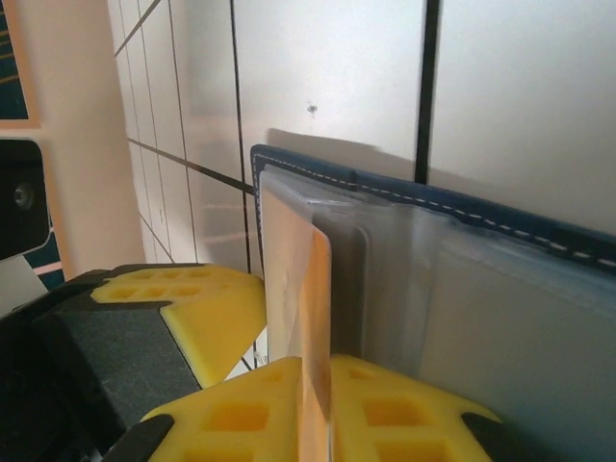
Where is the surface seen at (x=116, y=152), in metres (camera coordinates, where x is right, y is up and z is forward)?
(-0.267, 0.116, 0.529)

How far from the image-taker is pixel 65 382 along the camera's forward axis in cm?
13.2

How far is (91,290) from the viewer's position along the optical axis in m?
0.146

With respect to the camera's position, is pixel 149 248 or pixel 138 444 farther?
pixel 149 248

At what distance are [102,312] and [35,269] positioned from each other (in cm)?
51.0

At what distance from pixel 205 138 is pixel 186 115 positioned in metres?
0.037

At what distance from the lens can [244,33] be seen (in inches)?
5.40

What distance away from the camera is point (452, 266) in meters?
0.071

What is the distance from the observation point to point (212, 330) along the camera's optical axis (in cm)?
12.9

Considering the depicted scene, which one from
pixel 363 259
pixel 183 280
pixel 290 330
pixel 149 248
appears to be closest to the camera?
pixel 363 259

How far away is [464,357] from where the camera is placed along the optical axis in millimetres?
72

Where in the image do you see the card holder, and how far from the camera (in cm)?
[539,231], 5.7 cm

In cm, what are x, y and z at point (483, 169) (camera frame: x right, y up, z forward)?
(3.0, 1.1, 6.5)

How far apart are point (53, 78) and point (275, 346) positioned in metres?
0.516

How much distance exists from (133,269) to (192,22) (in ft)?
0.407

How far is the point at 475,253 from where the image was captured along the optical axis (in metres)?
0.066

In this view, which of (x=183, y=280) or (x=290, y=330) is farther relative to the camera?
(x=183, y=280)

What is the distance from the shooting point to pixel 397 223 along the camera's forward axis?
8.3 centimetres
